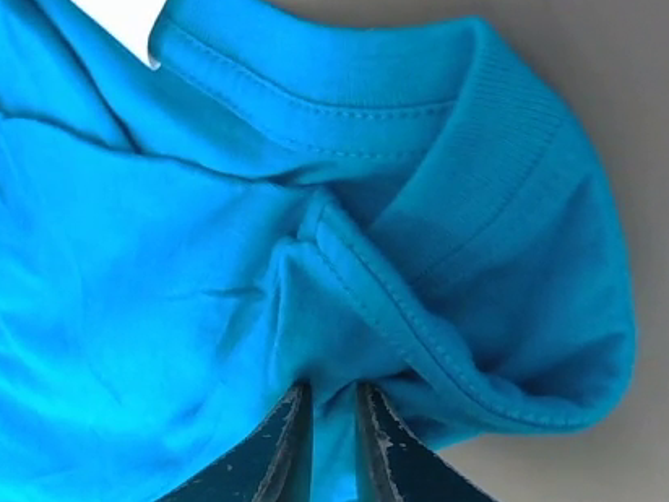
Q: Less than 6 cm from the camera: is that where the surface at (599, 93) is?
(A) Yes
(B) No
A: B
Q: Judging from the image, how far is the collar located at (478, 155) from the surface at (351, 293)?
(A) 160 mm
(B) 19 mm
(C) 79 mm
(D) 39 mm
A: D
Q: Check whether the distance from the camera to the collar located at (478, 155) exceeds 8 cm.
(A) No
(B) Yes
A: B
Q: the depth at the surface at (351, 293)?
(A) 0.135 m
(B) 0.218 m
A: A
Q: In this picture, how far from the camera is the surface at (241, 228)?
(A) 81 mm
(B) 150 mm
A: B
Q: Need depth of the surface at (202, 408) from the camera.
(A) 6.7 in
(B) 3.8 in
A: A
